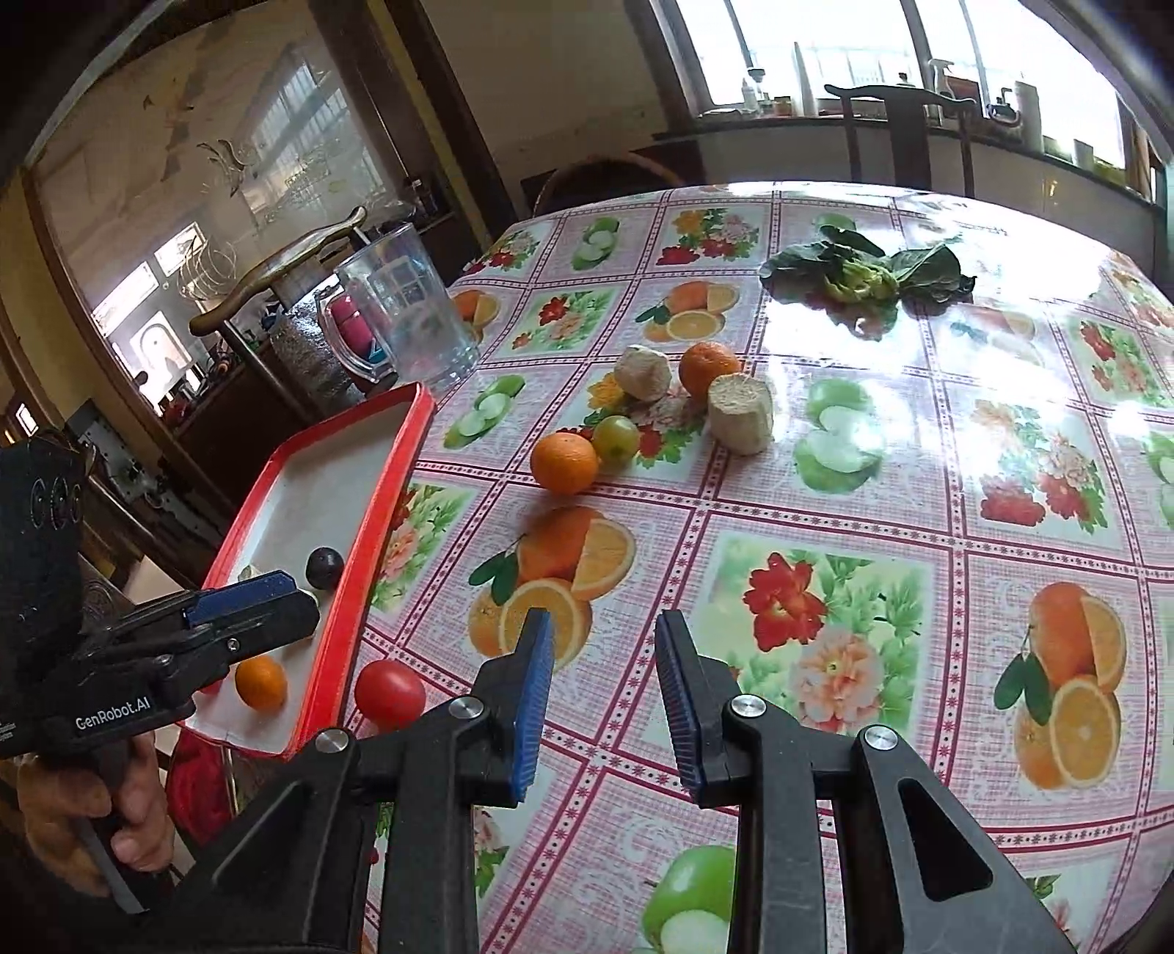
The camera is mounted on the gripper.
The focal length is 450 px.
Prompt: Is the width of the small orange located at column 564, row 465 over 5.8 centimeters?
Response: No.

Prompt: Given a maximum jaw aperture of 6 centimeters, is the green fruit located at column 617, row 439 narrow enough to be grasped between the jaws?
Response: Yes.

Prompt: In the frame, is the green fruit located at column 617, row 439 to the right or to the left of the tray located at column 328, row 488?
Response: right

Prompt: Compared with the green fruit located at column 617, row 439, is the dark fruit located at column 323, row 568 on the right or the left in the picture?
Response: left

